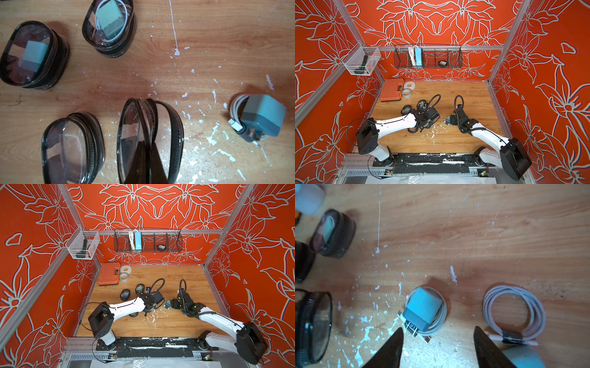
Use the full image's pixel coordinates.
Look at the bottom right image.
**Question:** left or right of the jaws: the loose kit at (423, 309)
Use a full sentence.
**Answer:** To center on the loose kit at (423, 309), the arm must translate left.

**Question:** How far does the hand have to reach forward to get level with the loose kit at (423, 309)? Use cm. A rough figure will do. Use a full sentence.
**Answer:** The approach depth from the fingertips to the loose kit at (423, 309) is about 4 cm.

